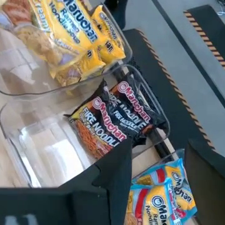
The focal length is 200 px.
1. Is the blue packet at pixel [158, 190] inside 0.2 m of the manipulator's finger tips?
No.
